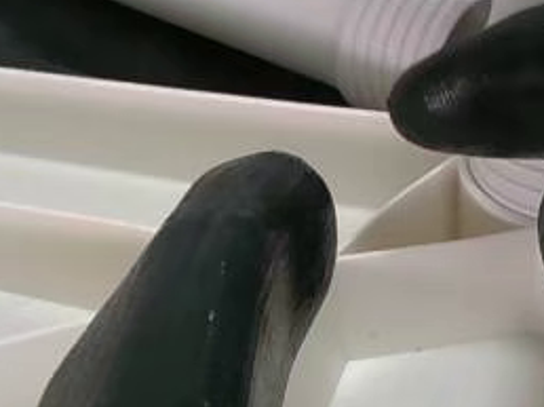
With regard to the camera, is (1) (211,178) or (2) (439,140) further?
(2) (439,140)

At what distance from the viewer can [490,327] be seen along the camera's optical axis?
0.176m

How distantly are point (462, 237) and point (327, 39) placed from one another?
0.077 m

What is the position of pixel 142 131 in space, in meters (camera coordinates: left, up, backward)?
(0.036, 0.020, -0.245)

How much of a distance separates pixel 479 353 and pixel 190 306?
12.3cm

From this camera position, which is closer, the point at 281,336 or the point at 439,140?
the point at 281,336

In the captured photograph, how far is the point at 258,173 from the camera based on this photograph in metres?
0.095

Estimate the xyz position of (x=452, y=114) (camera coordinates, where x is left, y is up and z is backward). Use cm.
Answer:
(-3.3, 1.6, -15.2)

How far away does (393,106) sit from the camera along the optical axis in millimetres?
165

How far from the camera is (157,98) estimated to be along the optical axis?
0.805 ft

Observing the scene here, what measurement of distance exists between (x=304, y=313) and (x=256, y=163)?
0.019 m

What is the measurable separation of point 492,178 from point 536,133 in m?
0.037

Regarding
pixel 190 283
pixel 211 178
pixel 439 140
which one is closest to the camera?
pixel 190 283

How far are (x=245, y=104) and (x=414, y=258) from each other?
0.248 ft

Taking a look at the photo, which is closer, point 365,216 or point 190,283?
point 190,283

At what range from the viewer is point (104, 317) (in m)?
0.070

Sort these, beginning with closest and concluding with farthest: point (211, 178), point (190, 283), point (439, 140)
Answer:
point (190, 283)
point (211, 178)
point (439, 140)

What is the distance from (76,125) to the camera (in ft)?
0.834

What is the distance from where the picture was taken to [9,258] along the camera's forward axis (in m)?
0.221

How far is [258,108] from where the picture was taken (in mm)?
228

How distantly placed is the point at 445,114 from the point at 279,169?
63 millimetres

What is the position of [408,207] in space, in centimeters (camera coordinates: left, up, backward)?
(-3.0, -0.1, -18.6)

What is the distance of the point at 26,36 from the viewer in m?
0.347
